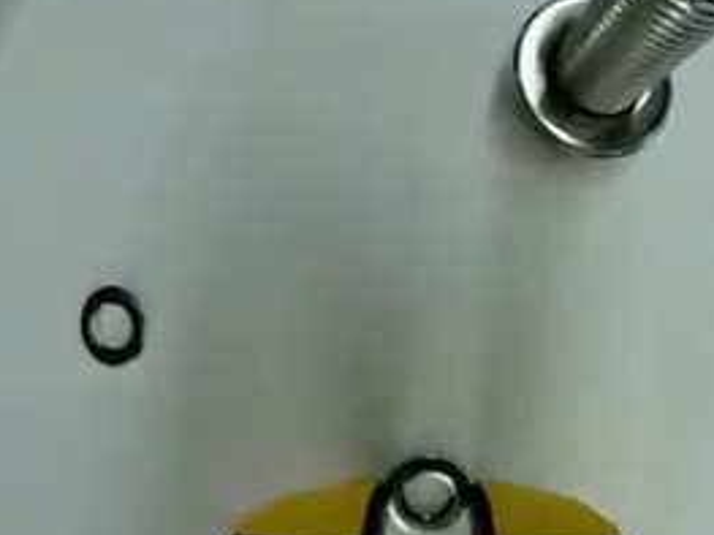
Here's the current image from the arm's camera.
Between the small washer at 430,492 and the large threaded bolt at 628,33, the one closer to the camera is the large threaded bolt.
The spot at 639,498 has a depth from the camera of 121 mm.
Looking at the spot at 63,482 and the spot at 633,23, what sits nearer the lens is the spot at 633,23.
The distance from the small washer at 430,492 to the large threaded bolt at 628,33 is 103 mm.
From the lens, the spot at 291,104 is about 131 mm away.
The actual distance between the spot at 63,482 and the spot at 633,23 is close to 165 mm.
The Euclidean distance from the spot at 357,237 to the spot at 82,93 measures 83 mm.
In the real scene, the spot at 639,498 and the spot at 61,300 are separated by 152 mm, point to point.
